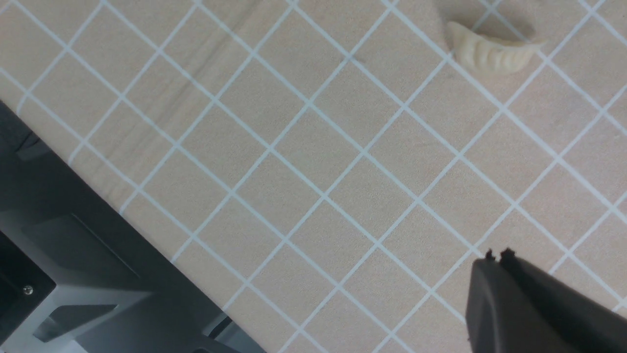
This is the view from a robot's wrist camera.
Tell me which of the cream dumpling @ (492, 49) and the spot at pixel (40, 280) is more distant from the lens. That's the spot at pixel (40, 280).
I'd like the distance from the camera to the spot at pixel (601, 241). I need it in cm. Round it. Approximately 30 cm.
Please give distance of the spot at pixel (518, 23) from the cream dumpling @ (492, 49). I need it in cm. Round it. About 4 cm, straight-line.
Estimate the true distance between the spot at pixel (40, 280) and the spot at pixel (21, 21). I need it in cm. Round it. About 18 cm.
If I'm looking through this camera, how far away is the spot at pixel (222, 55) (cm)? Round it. Depth: 30 cm.
